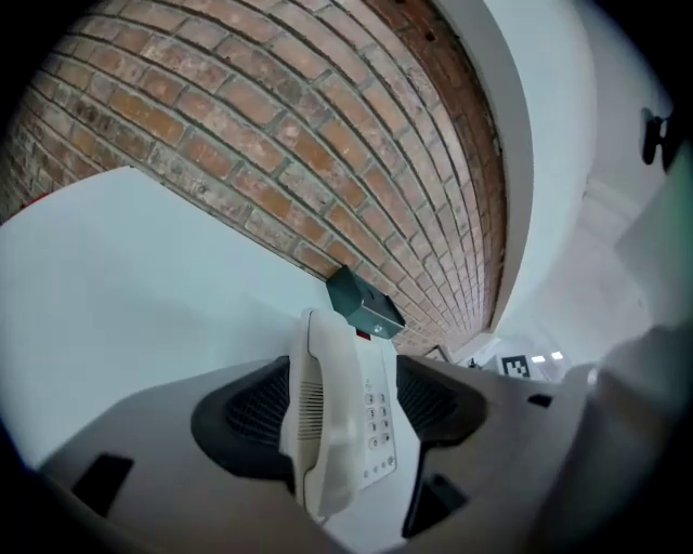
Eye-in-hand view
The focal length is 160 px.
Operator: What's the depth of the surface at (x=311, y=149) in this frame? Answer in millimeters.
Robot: 256mm
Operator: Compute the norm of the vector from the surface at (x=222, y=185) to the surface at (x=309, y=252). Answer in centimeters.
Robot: 23.5cm
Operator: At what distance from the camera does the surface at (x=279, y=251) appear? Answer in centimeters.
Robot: 36.4cm
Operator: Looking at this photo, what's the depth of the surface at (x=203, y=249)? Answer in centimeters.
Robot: 21.4cm
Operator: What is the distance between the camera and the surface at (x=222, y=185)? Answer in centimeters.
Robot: 24.1cm
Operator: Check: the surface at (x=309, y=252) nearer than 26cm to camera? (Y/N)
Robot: N
